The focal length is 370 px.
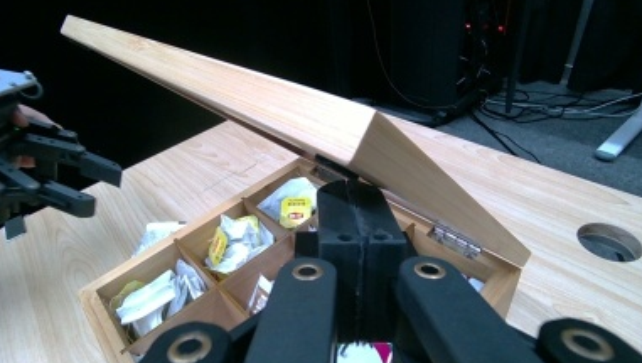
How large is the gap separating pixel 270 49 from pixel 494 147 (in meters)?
1.063

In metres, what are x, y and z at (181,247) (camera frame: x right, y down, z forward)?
(-0.116, 0.055, 0.301)

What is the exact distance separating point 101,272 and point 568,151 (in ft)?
5.741

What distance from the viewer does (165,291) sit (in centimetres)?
26.3

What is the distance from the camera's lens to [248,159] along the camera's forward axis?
0.532 meters

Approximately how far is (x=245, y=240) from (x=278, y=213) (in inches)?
1.68

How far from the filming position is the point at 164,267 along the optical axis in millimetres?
303

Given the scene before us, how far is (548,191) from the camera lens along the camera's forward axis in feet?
1.343

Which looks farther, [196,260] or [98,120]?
[98,120]

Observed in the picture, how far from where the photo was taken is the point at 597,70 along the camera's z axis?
72.81 inches

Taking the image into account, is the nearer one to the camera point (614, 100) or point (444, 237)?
point (444, 237)

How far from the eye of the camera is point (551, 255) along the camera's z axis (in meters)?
0.341

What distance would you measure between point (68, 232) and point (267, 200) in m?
0.289

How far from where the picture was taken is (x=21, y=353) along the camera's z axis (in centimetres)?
32.1

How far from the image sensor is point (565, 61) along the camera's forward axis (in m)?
1.997

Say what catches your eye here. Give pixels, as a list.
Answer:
- lid [282,119]

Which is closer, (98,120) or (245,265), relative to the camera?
(245,265)

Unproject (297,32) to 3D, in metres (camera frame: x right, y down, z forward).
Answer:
(-0.086, -0.538, 1.330)
